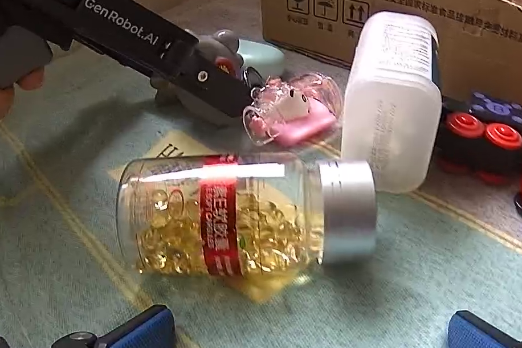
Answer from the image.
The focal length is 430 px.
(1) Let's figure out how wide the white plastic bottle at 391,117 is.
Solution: Just about 0.041 m.
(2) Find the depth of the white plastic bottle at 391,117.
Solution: Roughly 0.176 m.
